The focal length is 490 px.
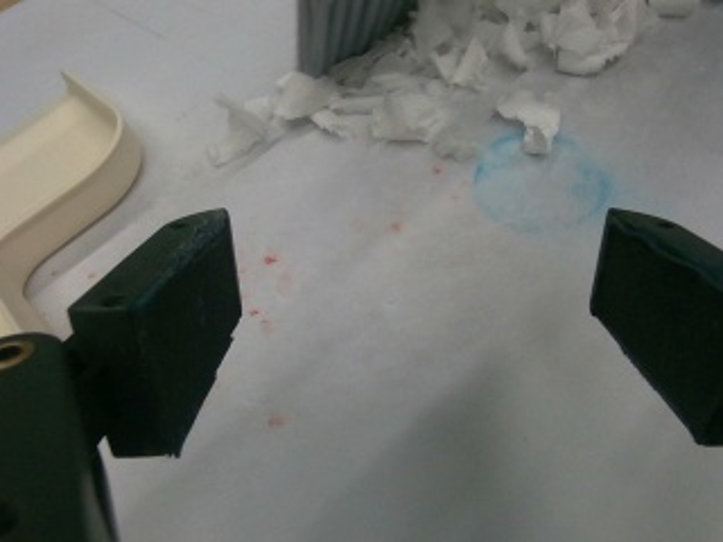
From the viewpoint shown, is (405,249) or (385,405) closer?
(385,405)

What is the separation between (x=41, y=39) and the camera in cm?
32.0

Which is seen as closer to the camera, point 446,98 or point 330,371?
point 330,371

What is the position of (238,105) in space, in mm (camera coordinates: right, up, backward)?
(-57, 77, -230)

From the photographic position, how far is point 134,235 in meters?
0.197

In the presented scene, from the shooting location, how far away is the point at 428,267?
15.9 cm

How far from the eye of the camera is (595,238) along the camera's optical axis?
0.495 ft

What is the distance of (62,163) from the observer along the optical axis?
9.20 inches

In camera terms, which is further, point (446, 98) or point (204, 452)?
point (446, 98)

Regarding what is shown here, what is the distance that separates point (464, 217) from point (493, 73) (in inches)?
3.07

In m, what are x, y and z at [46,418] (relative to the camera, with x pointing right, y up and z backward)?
(-0.037, -0.017, -0.060)

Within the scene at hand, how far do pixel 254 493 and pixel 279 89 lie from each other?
0.177 meters

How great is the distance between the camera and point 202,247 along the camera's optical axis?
0.091 m

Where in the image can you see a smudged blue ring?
[538,179]

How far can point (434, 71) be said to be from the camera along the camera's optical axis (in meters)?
0.213

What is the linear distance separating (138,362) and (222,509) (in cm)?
7.6

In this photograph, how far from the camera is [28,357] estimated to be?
0.233ft

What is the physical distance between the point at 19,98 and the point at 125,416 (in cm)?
28.2
